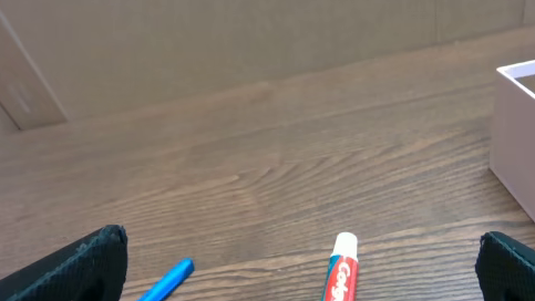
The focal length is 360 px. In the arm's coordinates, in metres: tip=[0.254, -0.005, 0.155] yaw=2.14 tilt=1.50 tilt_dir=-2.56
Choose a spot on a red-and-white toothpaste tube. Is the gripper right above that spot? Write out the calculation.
Red-and-white toothpaste tube: at (338, 277)
Going straight down, the gripper lands: below the picture
Error right in the picture ≈ -0.003 m
Error up in the picture ≈ 0.094 m
Picture right, in the arm's axes = (cos(yaw), sin(yaw)) = (cos(2.14), sin(2.14)) = (-0.539, 0.842)
Picture up, in the arm's axes = (-sin(yaw), cos(yaw)) = (-0.842, -0.539)
Move = error right × picture right + error up × picture up = -0.003 × (-0.539, 0.842) + 0.094 × (-0.842, -0.539) = (-0.078, -0.053) m
Goal = tip + move = (0.254, -0.005) + (-0.078, -0.053) = (0.176, -0.058) m
Distance to move = √((-0.078)² + (-0.053)²) = 0.094 m
Lined up (within 0.02 m)? 0.094 ≥ 0.02, so no
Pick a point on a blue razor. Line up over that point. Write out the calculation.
Blue razor: at (160, 288)
Going straight down, the gripper lands: below the picture
Error right in the picture ≈ -0.144 m
Error up in the picture ≈ 0.110 m
Picture right, in the arm's axes = (cos(yaw), sin(yaw)) = (cos(2.14), sin(2.14)) = (-0.539, 0.842)
Picture up, in the arm's axes = (-sin(yaw), cos(yaw)) = (-0.842, -0.539)
Move = error right × picture right + error up × picture up = -0.144 × (-0.539, 0.842) + 0.110 × (-0.842, -0.539) = (-0.015, -0.181) m
Goal = tip + move = (0.254, -0.005) + (-0.015, -0.181) = (0.239, -0.186) m
Distance to move = √((-0.015)² + (-0.181)²) = 0.182 m
Lined up to begin with (within 0.02 m)? 0.182 ≥ 0.02, so no
